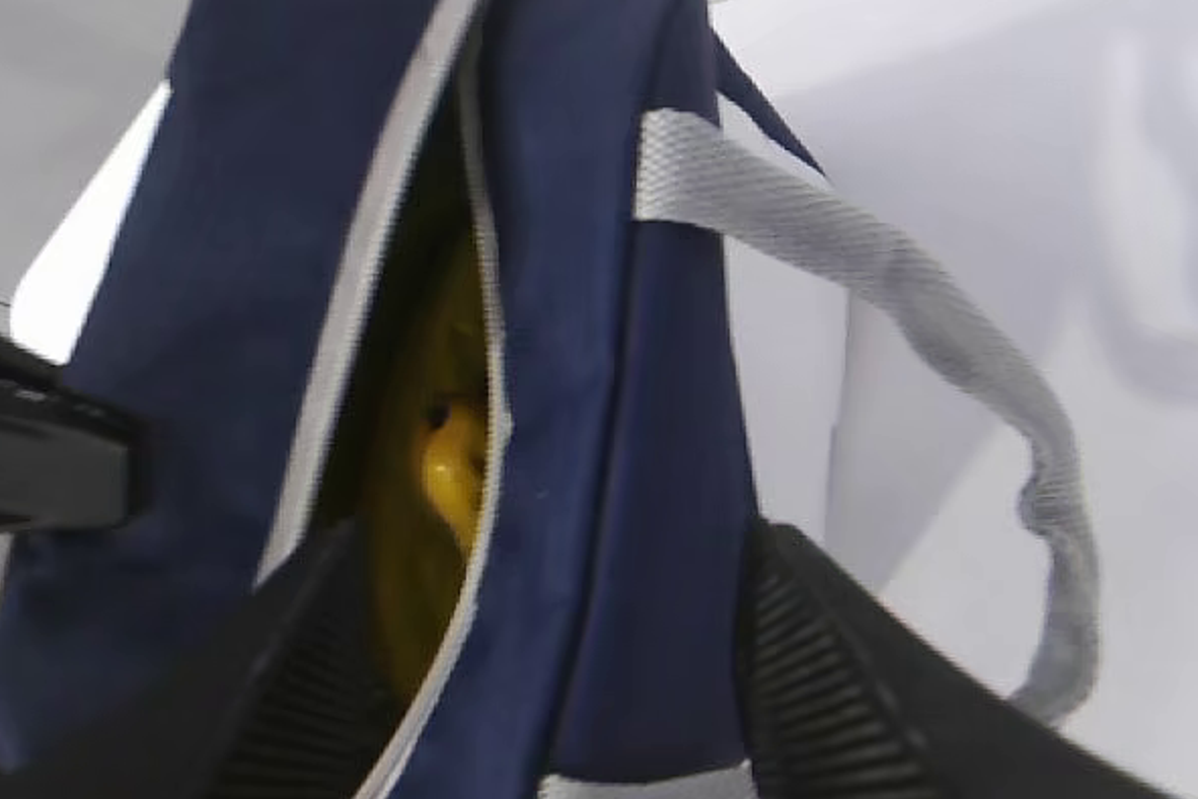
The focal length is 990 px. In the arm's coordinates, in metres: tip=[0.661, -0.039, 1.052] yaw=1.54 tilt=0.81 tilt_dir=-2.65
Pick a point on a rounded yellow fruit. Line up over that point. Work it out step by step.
Rounded yellow fruit: pixel (438, 463)
Going straight down, the gripper lands at: (686, 601)
Gap right in the picture ≈ -0.078 m
Gap up in the picture ≈ 0.037 m
Picture right, in the arm's axes = (cos(yaw), sin(yaw)) = (cos(1.54), sin(1.54)) = (0.031, 1.000)
Picture up, in the arm's axes = (-sin(yaw), cos(yaw)) = (-1.000, 0.031)
Move = gap right * picture right + gap up * picture up = -0.078 * (0.031, 1.000) + 0.037 * (-1.000, 0.031) = (-0.039, -0.077) m
New position = tip + move = (0.661, -0.039) + (-0.039, -0.077) = (0.622, -0.116) m
Length of the move = sqrt((-0.039)^2 + (-0.077)^2) = 0.086 m
Already lined up (within 0.02 m)? 0.086 >= 0.02, so no
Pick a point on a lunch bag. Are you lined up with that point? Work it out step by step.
Lunch bag: pixel (601, 297)
Going straight down, the gripper lands at: (686, 601)
Gap right in the picture ≈ -0.007 m
Gap up in the picture ≈ 0.049 m
Picture right, in the arm's axes = (cos(yaw), sin(yaw)) = (cos(1.54), sin(1.54)) = (0.031, 1.000)
Picture up, in the arm's axes = (-sin(yaw), cos(yaw)) = (-1.000, 0.031)
Move = gap right * picture right + gap up * picture up = -0.007 * (0.031, 1.000) + 0.049 * (-1.000, 0.031) = (-0.049, -0.005) m
New position = tip + move = (0.661, -0.039) + (-0.049, -0.005) = (0.612, -0.044) m
Length of the move = sqrt((-0.049)^2 + (-0.005)^2) = 0.049 m
Lined up (within 0.02 m)? 0.049 >= 0.02, so no
